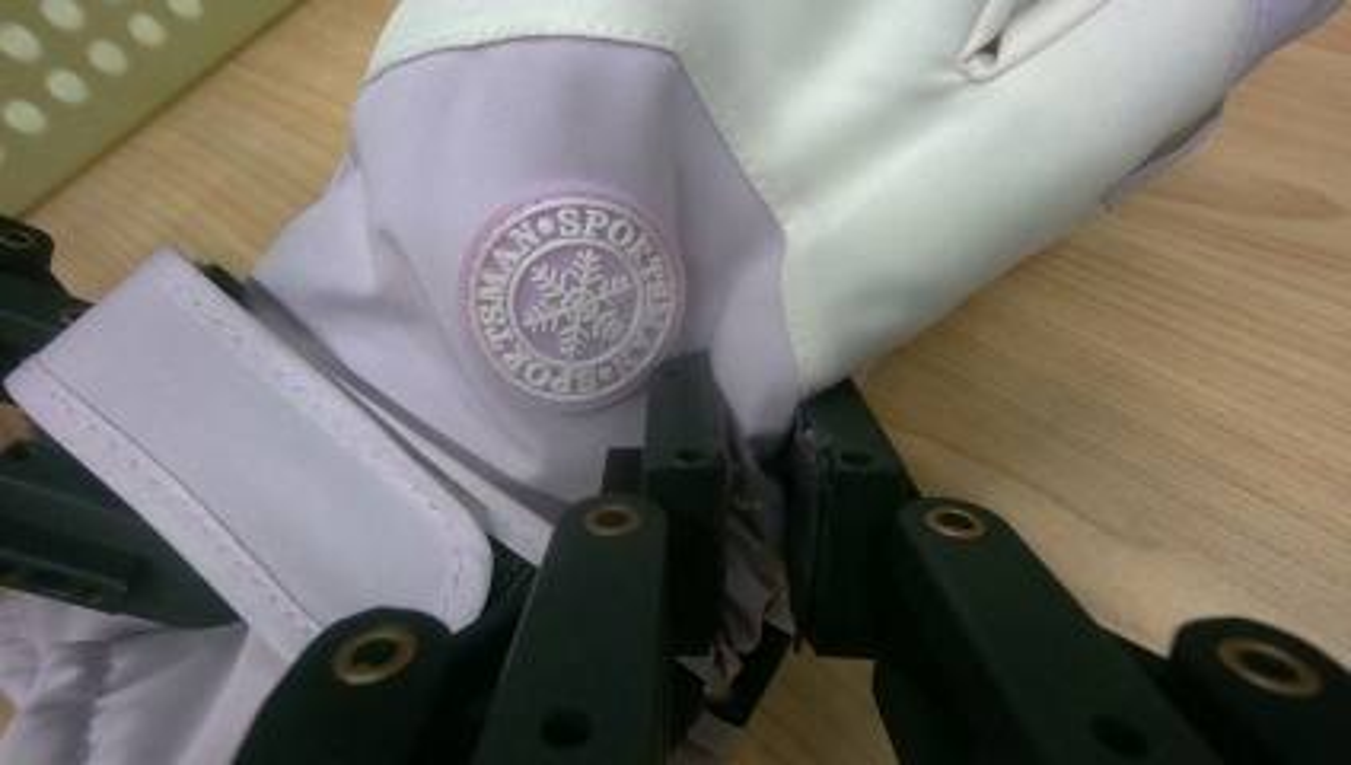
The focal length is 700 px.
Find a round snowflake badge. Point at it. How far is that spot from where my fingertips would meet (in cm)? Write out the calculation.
Where the fingertips would meet: pixel (729, 422), depth ≈ 11.2 cm
Round snowflake badge: pixel (568, 294), depth ≈ 8.9 cm
Forward = object depth − fingertip depth = 8.9 − 11.2 = -2.3 cm
Right of the fingertips ≈ -2.2 cm
Down from the fingertips ≈ -1.8 cm
Distance = √(forward² + right² + down²) = √((-2.3)² + (-2.2)² + (-1.8)²) = 3.7 cm
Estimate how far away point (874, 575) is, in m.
0.078
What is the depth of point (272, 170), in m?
0.214
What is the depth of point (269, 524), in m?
0.085
